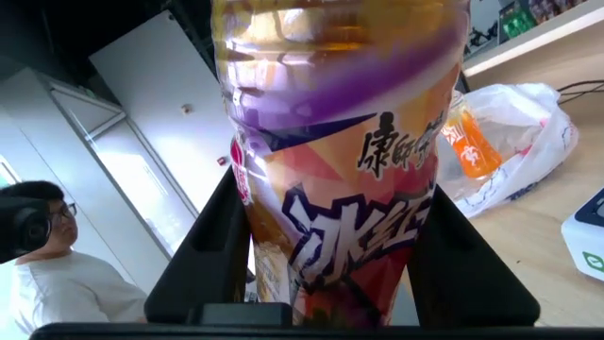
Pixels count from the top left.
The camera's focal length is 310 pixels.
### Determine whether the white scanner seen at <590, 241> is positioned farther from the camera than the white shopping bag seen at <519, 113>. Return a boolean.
false

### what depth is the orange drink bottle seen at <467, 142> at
It's 59.0 cm away.

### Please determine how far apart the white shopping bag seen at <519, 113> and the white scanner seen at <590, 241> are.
They're about 39.0 cm apart.

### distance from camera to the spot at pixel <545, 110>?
It's roughly 53.3 cm from the lens.

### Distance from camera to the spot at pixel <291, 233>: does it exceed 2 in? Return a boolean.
true

